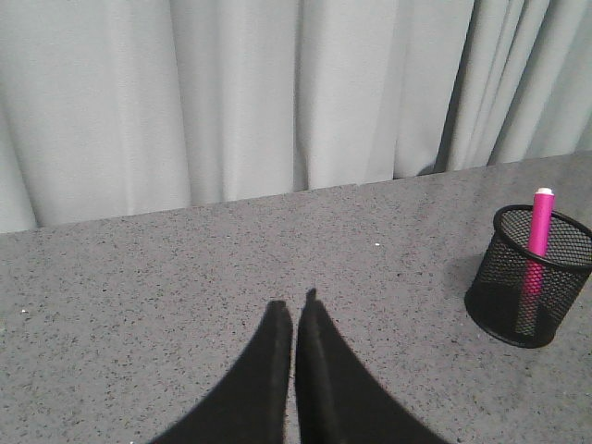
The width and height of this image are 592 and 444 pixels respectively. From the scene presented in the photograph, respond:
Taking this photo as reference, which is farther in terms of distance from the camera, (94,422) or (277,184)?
(277,184)

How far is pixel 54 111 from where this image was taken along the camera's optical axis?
1.449 ft

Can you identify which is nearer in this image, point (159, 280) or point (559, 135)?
point (159, 280)

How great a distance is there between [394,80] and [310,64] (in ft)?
0.340

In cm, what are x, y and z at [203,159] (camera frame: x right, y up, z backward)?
(-10.8, 5.1, -52.9)

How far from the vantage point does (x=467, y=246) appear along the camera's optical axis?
20.35 inches

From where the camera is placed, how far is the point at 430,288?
1.485ft

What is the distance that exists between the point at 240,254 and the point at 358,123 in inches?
8.68

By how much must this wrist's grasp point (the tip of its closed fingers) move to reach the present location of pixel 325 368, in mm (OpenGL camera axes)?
(5, 4, 36)

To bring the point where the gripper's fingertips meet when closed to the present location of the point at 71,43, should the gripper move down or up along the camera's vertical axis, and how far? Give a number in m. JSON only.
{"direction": "up", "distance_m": 0.177}

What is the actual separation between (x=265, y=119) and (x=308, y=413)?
17.87 inches

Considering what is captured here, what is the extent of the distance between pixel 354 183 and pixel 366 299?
0.216 meters

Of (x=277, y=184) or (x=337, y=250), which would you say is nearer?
(x=337, y=250)

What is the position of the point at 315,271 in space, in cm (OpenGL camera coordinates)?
(1.9, -6.8, -45.8)

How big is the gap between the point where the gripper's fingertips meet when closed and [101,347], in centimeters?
29.6

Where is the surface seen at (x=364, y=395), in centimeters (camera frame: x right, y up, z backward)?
(1.1, -3.0, -7.3)

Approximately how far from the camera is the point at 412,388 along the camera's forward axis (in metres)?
0.356

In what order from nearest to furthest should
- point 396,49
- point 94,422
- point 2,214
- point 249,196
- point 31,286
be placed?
point 94,422 → point 31,286 → point 2,214 → point 396,49 → point 249,196

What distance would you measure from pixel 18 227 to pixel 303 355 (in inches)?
18.28

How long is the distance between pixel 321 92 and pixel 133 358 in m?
0.343

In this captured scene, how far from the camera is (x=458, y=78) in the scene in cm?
63.8

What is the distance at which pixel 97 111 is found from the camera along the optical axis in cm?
44.8

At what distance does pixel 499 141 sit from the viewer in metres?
0.738

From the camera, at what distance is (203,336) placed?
14.81 inches

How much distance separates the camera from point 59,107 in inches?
17.36

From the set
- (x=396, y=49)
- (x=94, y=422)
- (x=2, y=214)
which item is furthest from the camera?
(x=396, y=49)

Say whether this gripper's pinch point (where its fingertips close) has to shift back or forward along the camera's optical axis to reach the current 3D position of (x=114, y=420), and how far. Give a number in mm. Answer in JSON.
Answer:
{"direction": "forward", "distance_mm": 195}
